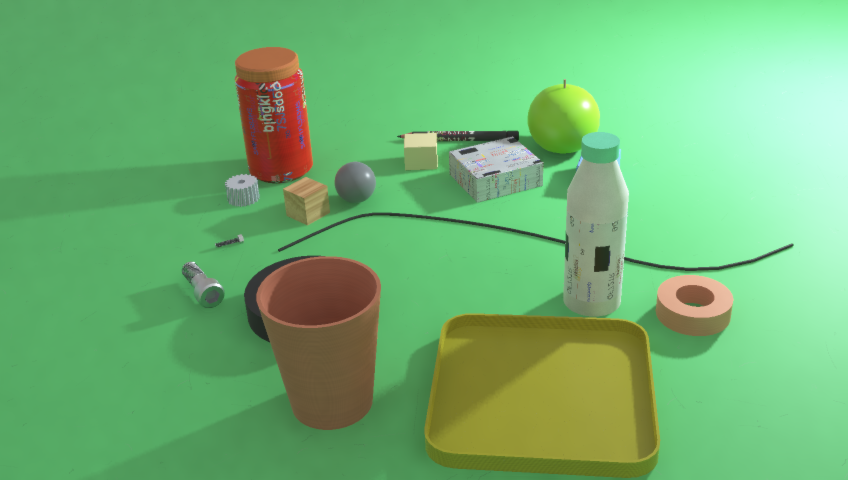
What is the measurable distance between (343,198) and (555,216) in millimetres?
217

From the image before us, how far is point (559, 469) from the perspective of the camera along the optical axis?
2.302ft

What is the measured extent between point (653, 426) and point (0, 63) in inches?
43.43

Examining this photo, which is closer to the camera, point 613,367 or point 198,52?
point 613,367

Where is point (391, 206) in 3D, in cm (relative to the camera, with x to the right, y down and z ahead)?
(-3.4, -3.5, 103.2)

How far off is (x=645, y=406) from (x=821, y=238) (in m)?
0.310

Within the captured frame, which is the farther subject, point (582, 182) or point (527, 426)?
point (582, 182)

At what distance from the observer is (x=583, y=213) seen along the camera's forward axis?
809 mm

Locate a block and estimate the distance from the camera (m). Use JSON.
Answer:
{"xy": [420, 151], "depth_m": 1.084}

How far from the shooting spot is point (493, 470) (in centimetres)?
71.0

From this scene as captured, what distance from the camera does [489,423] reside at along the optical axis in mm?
747

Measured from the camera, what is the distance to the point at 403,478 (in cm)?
70.7

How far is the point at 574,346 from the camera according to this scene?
0.820 metres

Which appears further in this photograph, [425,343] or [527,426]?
[425,343]

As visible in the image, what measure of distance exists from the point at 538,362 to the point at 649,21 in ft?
2.641

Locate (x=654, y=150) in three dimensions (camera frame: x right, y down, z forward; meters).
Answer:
(0.256, -0.099, 1.112)

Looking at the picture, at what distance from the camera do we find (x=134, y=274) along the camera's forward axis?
3.100ft

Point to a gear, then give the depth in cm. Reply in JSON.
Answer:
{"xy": [242, 190], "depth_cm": 103.5}

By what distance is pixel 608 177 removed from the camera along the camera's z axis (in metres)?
0.796
